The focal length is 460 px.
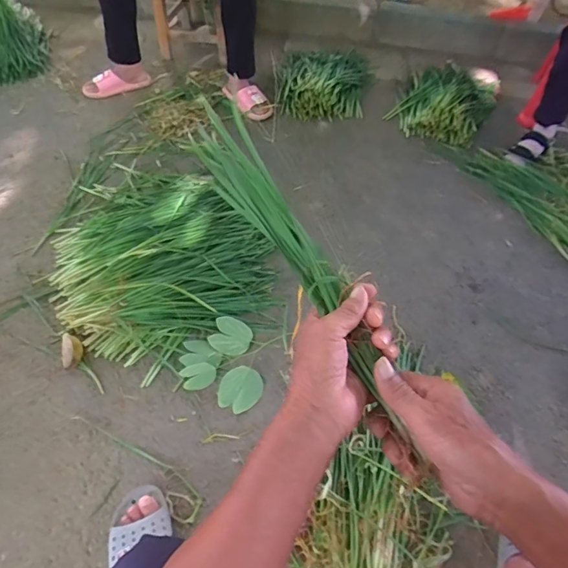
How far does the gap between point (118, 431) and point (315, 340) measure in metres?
0.67

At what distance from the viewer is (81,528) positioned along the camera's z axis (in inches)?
30.88

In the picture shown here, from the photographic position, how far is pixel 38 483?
820 mm

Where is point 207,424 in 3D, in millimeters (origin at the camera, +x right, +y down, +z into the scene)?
(-151, 275, 897)

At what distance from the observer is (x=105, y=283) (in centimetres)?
100.7

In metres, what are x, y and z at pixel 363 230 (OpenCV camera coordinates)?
(0.210, -0.141, 1.211)

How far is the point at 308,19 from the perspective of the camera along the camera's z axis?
5.776 ft

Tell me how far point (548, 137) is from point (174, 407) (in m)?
1.29

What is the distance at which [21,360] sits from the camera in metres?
0.96

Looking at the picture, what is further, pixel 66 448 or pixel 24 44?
pixel 24 44

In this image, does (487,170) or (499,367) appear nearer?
(499,367)

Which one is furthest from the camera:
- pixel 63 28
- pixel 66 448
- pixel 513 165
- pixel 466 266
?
pixel 63 28

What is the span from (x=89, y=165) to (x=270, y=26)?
37.68 inches

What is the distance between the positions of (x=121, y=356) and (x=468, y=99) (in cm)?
128.9

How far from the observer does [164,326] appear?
3.301 ft

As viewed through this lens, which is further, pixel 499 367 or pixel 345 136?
pixel 345 136

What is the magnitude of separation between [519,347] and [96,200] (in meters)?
1.12

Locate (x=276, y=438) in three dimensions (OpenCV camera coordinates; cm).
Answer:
(-0.6, 11.7, 34.6)

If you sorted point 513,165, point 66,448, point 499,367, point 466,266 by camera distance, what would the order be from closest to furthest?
point 66,448
point 499,367
point 466,266
point 513,165

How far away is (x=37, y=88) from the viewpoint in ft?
5.03

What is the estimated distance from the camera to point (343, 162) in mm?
1345

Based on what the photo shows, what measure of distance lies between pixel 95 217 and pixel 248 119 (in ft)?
1.93

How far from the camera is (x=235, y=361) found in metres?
0.98
